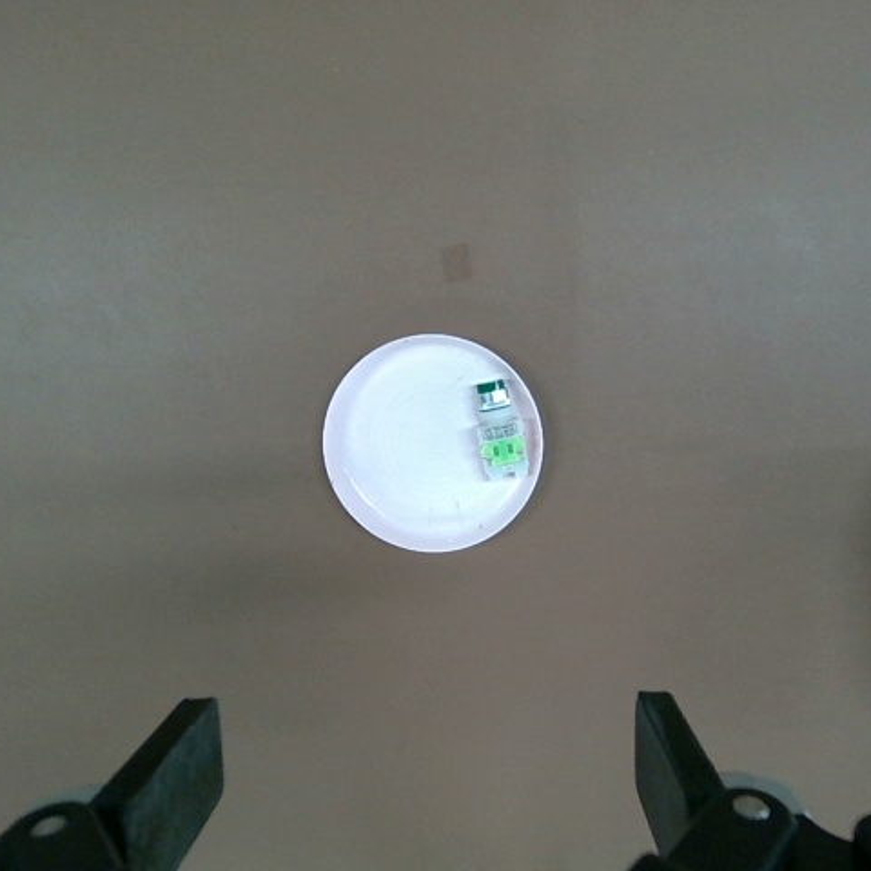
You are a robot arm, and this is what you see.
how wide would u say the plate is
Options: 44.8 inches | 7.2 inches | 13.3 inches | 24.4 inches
7.2 inches
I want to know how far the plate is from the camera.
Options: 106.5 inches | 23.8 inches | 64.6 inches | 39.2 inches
23.8 inches
